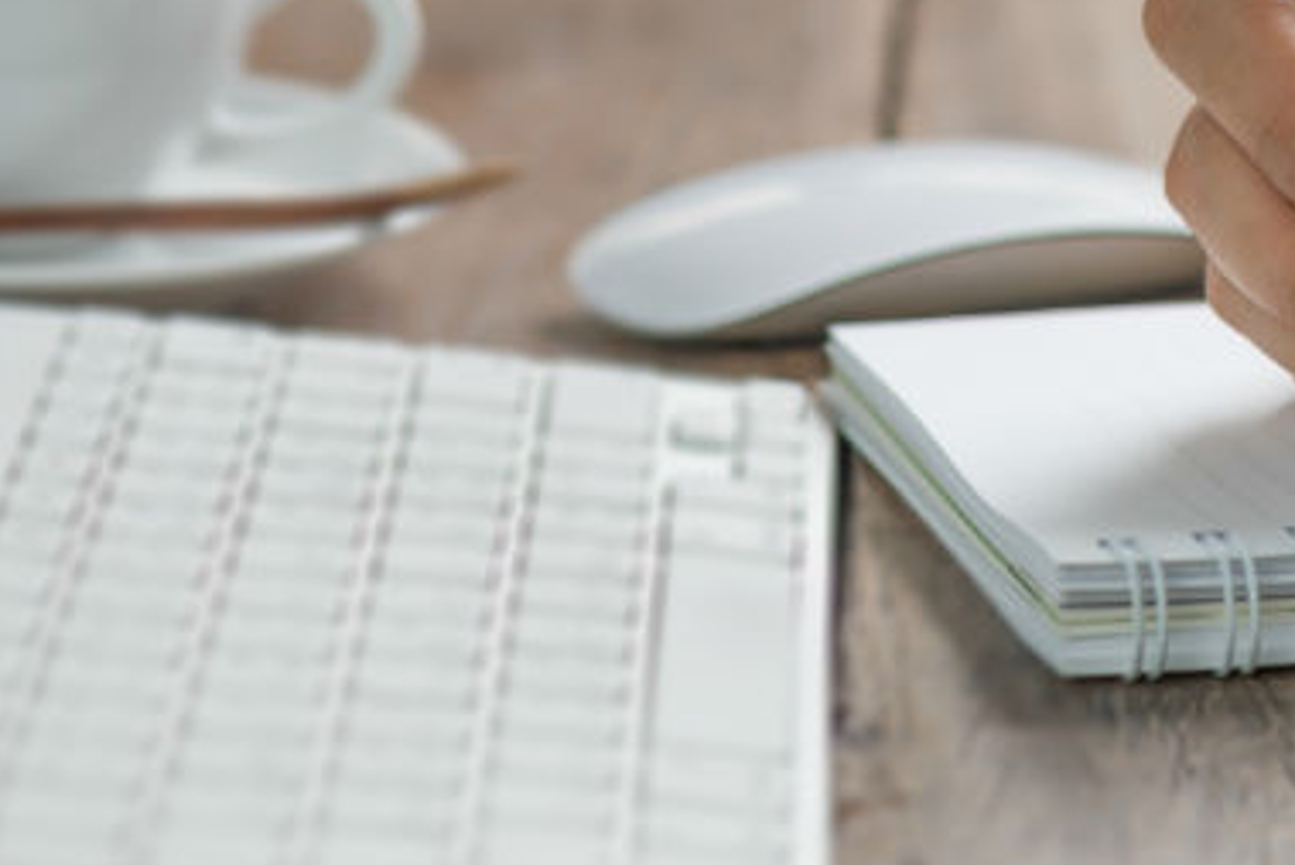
The camera depth at the white computer mouse at 886,237 is 78 cm.
Between the point at 623,152 and the white computer mouse at 886,237, the distance is 14 cm.
In the depth comparison of the point at 623,152 and the point at 934,706, the closer one is the point at 934,706.
The actual distance between the point at 934,706 and the point at 893,353 is close to 10 cm.
From the viewpoint of this photo, the point at 893,353 is 72 cm away.
From where the picture was taken, the point at 780,613 is about 65 cm away.
